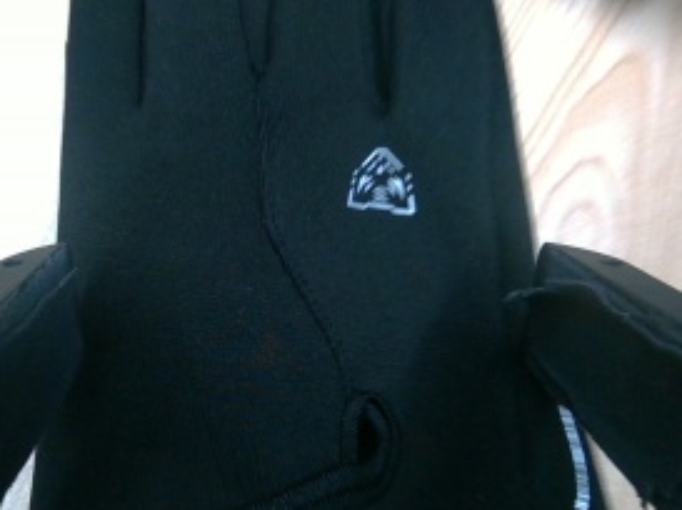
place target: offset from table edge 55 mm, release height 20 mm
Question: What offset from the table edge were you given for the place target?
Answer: The offset from the table edge is 55 mm.

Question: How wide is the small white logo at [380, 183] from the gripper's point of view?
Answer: 1.3 cm

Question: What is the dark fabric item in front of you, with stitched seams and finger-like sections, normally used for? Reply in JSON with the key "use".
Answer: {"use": "covering and warming the hand"}

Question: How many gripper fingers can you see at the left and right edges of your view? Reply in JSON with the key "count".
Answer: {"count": 2}

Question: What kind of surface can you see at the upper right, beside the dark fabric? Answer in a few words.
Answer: A light wood-grain surface

